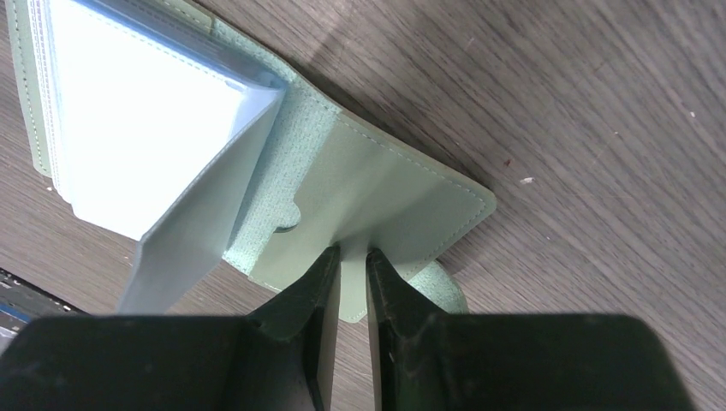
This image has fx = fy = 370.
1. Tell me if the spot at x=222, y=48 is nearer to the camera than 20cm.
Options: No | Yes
Yes
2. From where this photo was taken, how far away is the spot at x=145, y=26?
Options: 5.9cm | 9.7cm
9.7cm
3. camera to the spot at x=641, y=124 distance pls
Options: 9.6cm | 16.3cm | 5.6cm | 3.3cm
9.6cm
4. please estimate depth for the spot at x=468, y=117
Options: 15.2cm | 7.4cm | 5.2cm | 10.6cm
10.6cm
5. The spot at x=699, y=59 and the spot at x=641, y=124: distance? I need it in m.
0.017m.
